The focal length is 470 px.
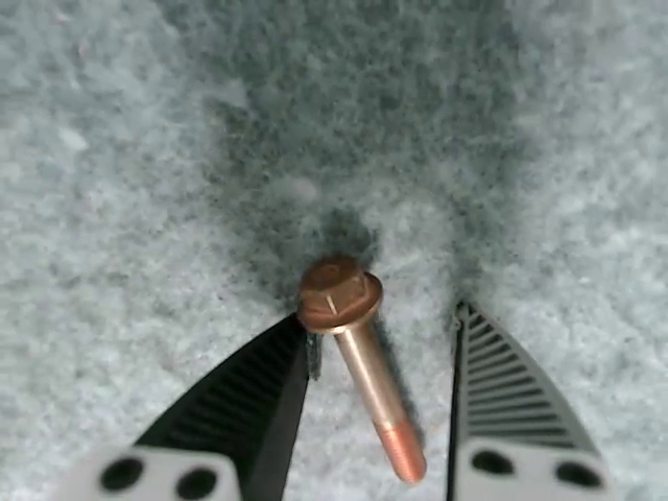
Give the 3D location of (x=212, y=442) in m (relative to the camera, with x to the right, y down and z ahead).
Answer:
(-0.022, 0.034, 0.085)

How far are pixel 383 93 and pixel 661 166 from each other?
0.072 m

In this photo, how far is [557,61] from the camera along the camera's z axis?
0.342 ft

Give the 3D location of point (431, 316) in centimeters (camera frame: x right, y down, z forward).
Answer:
(2.6, 1.7, 12.6)

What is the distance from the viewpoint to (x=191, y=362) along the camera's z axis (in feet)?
0.409

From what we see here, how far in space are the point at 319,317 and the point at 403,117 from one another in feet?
0.165

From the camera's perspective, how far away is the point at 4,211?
10.6 cm

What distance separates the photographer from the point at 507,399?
0.300 ft

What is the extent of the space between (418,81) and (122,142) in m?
0.065

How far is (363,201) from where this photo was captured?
0.112 metres

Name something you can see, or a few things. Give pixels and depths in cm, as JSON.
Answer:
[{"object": "copper bolt", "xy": [355, 366], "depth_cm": 12.2}]

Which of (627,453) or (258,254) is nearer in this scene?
(258,254)

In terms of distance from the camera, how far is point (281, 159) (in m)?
0.106

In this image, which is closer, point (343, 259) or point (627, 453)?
point (343, 259)

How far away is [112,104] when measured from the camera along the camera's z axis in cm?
9.9

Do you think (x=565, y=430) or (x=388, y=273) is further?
(x=388, y=273)

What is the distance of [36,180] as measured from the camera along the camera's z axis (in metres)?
0.104

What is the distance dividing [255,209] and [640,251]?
101 mm
